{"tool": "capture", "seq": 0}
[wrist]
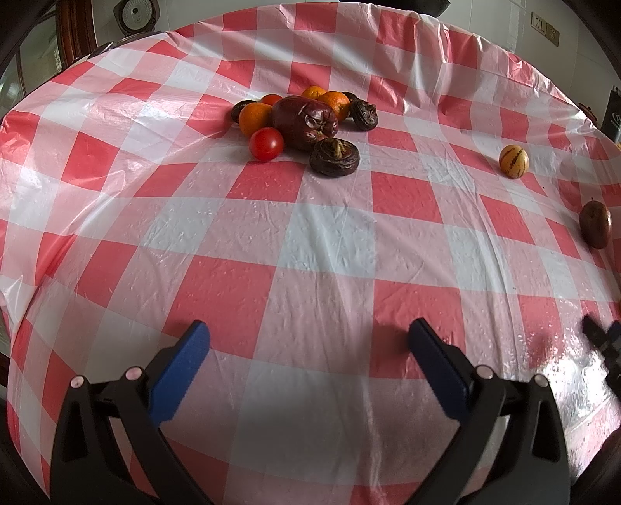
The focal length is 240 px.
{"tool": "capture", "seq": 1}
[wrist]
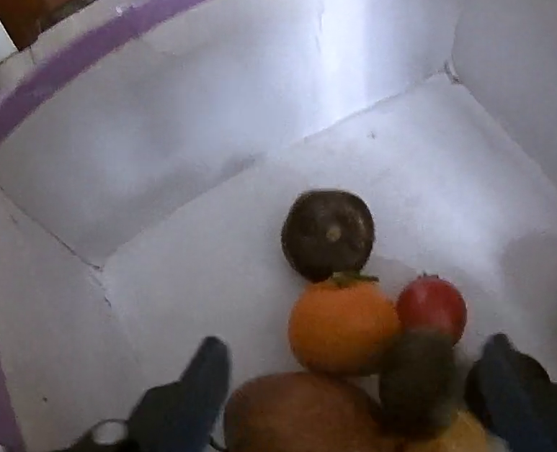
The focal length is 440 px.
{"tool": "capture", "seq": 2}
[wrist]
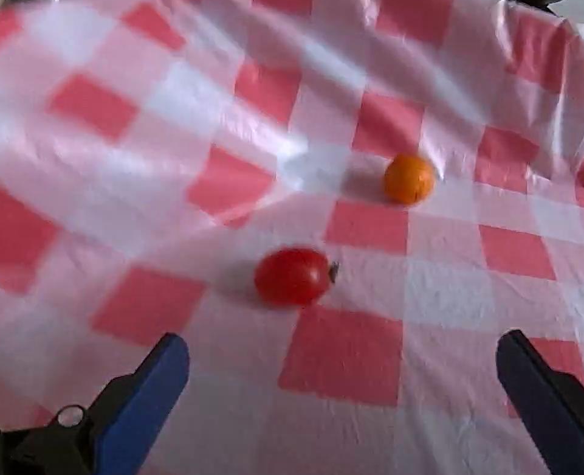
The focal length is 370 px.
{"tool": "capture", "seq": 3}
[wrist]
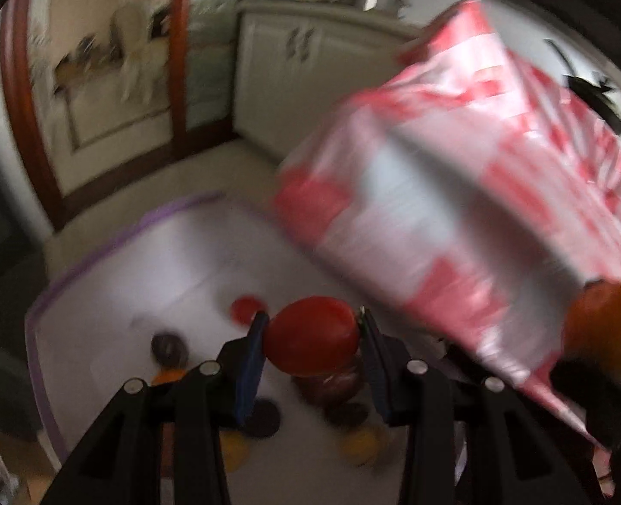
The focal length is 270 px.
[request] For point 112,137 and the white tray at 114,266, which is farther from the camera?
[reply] point 112,137
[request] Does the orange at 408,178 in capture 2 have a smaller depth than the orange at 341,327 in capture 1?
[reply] No.
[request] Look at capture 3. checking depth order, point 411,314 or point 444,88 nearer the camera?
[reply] point 411,314
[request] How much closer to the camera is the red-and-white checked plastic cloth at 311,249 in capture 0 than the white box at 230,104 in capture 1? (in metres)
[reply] 0.041
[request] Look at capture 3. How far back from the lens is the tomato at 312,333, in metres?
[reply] 0.097
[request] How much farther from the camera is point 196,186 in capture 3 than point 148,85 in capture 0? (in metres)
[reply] 0.913
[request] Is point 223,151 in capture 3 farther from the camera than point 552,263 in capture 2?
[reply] Yes.
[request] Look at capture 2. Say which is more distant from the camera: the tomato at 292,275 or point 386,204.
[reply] point 386,204
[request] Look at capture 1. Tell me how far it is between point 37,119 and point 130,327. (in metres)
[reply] 0.107
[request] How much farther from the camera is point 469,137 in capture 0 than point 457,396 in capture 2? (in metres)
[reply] 0.111
